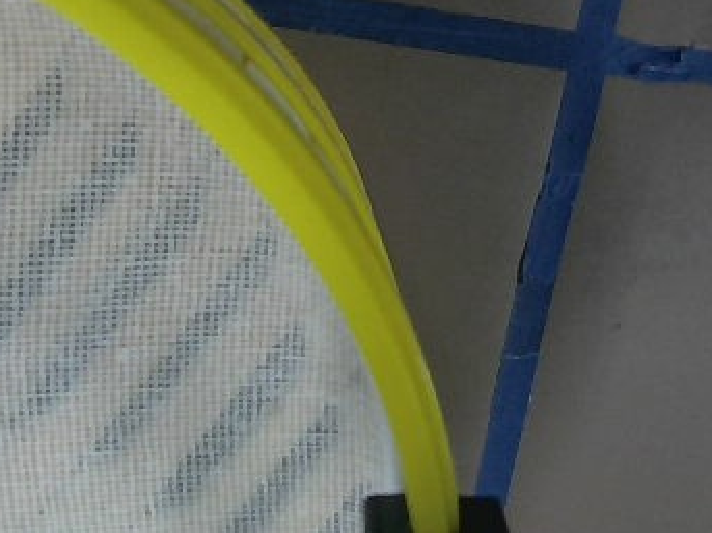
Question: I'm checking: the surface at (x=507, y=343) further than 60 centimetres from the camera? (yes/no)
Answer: no

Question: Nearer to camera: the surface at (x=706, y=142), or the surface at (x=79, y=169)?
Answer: Going with the surface at (x=79, y=169).

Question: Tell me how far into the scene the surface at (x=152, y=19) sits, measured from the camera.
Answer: That's 11 centimetres.

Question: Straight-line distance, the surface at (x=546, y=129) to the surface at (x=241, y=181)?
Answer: Estimated: 11 centimetres.

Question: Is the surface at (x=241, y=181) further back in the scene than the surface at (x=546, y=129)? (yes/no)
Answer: no

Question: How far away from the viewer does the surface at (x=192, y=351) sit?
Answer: Around 16 centimetres.

